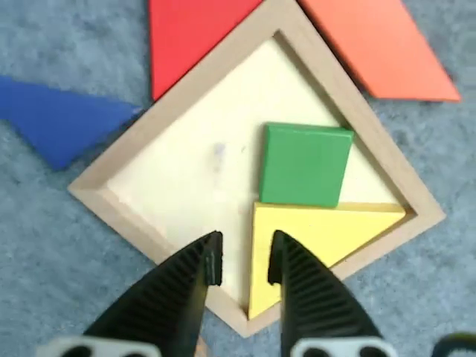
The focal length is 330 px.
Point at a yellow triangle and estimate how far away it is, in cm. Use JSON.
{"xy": [312, 238], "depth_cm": 15.7}
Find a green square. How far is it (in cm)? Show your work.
Location: (305, 164)
Edges: (262, 162), (345, 168)
Size in pixels = √((345 − 262)² + (168 − 162)²) = 83 px
Real size ≈ 3.5 cm
Depth = focal length × real size ÷ size in pixels = 330 × 3.5 ÷ 83 = 13.9 cm
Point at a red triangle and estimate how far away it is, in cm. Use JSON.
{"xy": [194, 33], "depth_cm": 12.1}
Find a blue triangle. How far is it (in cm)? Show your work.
Location: (60, 120)
Edges: (56, 169), (71, 91)
Size in pixels = √((71 − 56)² + (169 − 91)²) = 79 px
Real size ≈ 3.4 cm
Depth = focal length × real size ÷ size in pixels = 330 × 3.4 ÷ 79 = 14.2 cm
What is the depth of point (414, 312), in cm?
18.9
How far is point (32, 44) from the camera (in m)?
0.131
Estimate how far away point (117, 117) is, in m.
0.135
